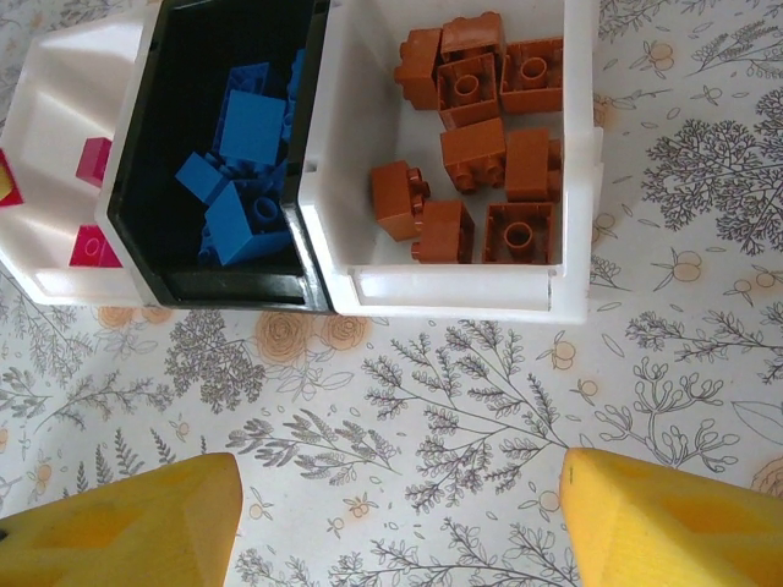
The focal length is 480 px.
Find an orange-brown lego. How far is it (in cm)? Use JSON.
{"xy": [400, 192], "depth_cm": 24.4}
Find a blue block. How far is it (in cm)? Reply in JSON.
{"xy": [253, 116], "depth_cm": 27.1}
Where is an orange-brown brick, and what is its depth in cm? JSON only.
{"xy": [449, 229], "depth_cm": 23.0}
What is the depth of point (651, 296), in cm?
22.3
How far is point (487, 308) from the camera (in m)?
0.21
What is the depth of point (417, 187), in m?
0.26
